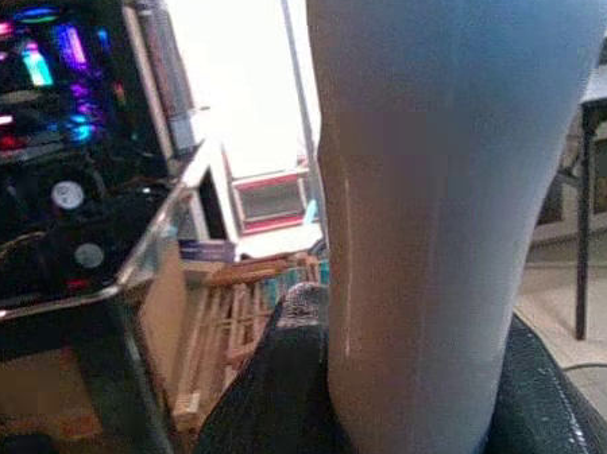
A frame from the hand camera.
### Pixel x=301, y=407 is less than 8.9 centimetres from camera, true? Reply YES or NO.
YES

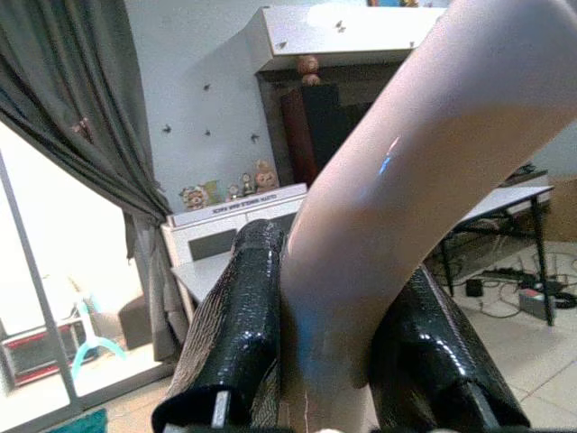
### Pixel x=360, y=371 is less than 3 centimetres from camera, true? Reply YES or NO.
NO

